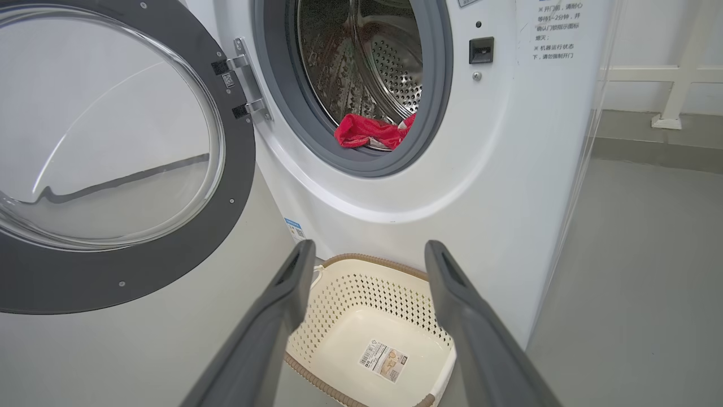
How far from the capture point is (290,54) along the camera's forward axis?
1.583 ft

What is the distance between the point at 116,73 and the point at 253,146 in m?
0.226

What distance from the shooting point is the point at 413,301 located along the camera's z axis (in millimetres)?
508

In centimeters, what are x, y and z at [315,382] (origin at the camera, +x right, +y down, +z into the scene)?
(-6.5, 25.5, 38.6)

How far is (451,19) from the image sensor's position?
0.856 feet

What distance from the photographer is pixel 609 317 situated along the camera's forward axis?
0.472m

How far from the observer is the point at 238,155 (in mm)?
529

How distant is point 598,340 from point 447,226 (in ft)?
1.121

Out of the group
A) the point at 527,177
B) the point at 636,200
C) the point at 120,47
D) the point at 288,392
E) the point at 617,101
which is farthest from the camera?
the point at 617,101

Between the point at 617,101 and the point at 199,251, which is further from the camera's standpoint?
the point at 617,101

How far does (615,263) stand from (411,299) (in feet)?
1.429

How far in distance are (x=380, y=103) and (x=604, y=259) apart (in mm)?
587

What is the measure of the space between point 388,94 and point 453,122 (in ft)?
1.217

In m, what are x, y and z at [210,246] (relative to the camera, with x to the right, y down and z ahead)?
(-0.294, 0.087, 0.538)

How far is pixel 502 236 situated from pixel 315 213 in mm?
383

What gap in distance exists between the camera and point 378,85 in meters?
0.646

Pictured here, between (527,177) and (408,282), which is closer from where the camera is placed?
(527,177)

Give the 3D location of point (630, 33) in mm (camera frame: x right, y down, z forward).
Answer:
(782, -491, 762)

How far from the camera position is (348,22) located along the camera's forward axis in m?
0.573

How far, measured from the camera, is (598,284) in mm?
528

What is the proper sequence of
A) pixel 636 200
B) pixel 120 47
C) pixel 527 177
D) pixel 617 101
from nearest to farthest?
1. pixel 527 177
2. pixel 120 47
3. pixel 636 200
4. pixel 617 101

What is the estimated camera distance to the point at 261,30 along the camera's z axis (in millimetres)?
426

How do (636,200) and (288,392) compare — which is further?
(636,200)
